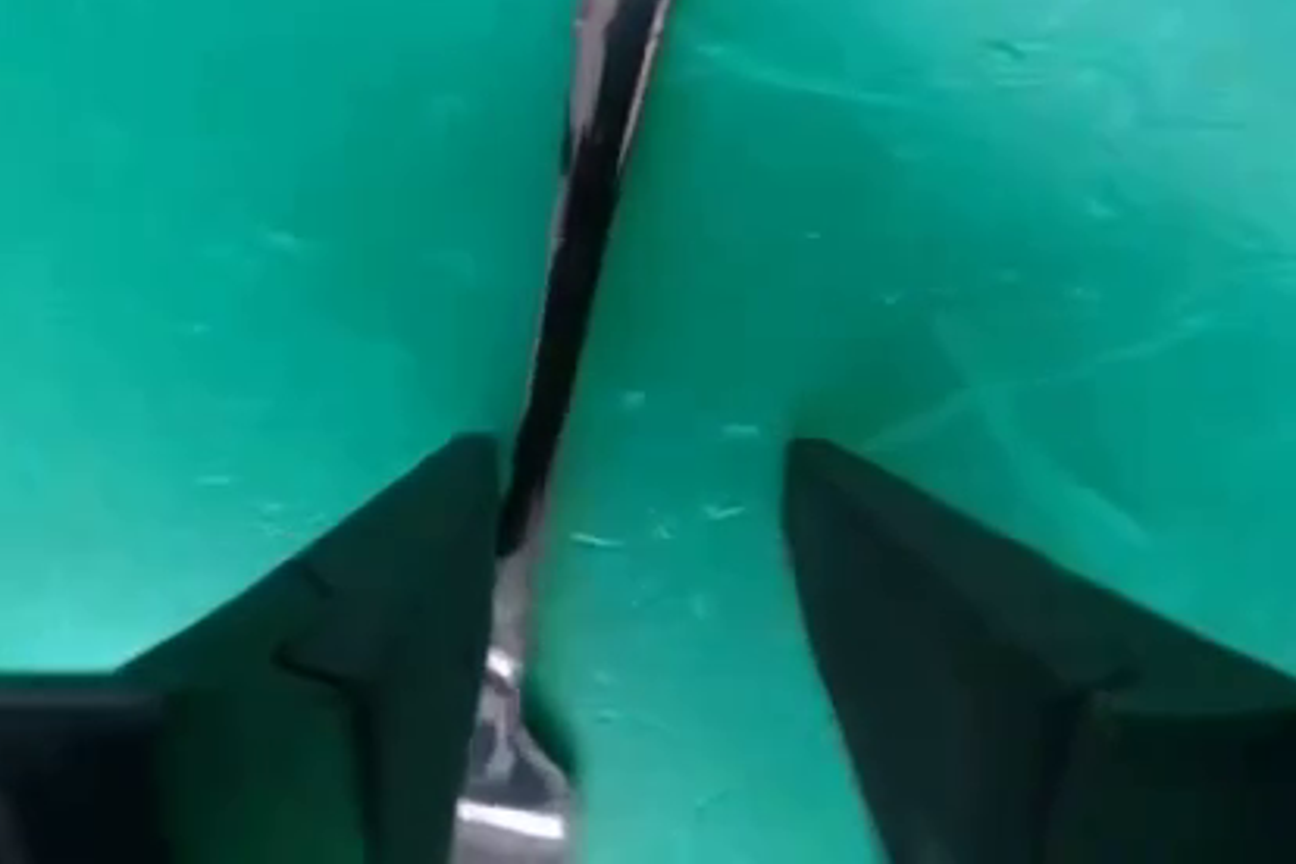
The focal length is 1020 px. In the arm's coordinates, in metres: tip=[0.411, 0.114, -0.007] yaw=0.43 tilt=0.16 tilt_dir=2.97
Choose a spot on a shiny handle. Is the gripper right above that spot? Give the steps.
Shiny handle: at (608, 82)
Going straight down, the gripper lands at: (649, 479)
Offset right in the picture ≈ -0.005 m
Offset up in the picture ≈ 0.041 m
Picture right, in the arm's axes = (cos(yaw), sin(yaw)) = (cos(0.43), sin(0.43)) = (0.909, 0.417)
Picture up, in the arm's axes = (-sin(yaw), cos(yaw)) = (-0.417, 0.909)
Move = offset right × picture right + offset up × picture up = -0.005 × (0.909, 0.417) + 0.041 × (-0.417, 0.909) = (-0.022, 0.035) m
Target = tip + move = (0.411, 0.114) + (-0.022, 0.035) = (0.389, 0.149) m
Length of the move = √((-0.022)² + 0.035²) = 0.041 m
Lined up (within 0.02 m)? 0.041 ≥ 0.02, so no
